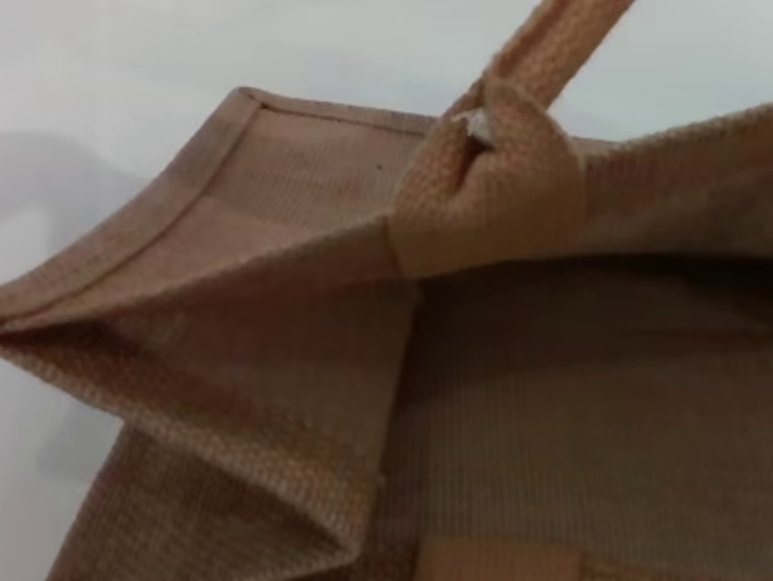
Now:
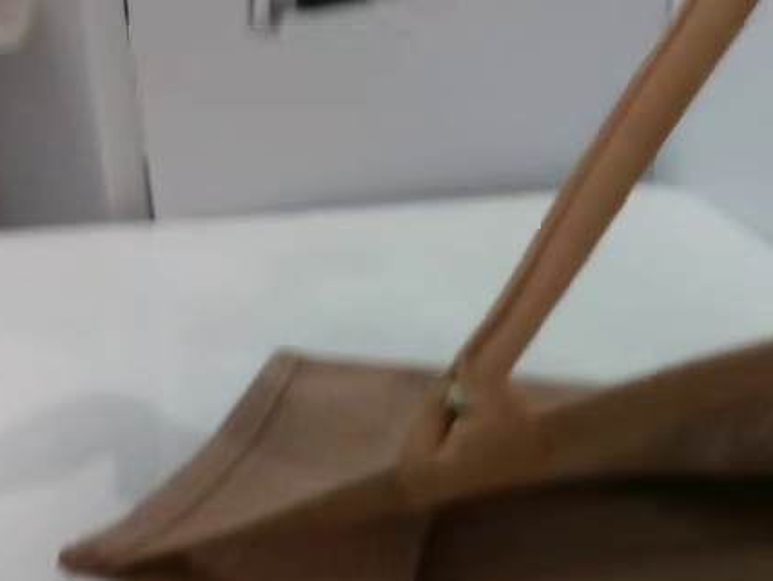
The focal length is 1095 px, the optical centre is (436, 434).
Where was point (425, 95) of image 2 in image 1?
out of view
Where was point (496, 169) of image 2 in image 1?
out of view
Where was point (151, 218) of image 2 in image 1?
out of view
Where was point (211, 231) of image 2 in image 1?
out of view
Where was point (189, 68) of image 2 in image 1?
out of view
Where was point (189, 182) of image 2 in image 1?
out of view
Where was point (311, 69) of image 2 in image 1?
out of view
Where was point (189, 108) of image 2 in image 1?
out of view
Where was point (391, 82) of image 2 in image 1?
out of view
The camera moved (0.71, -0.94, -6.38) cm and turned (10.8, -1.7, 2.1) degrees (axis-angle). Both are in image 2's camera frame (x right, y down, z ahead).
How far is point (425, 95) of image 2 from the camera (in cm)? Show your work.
In image 1: out of view, so can't triangulate
Estimated depth ≈ 80.9 cm
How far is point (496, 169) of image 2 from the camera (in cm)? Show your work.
In image 1: out of view, so can't triangulate
Estimated depth ≈ 85.2 cm
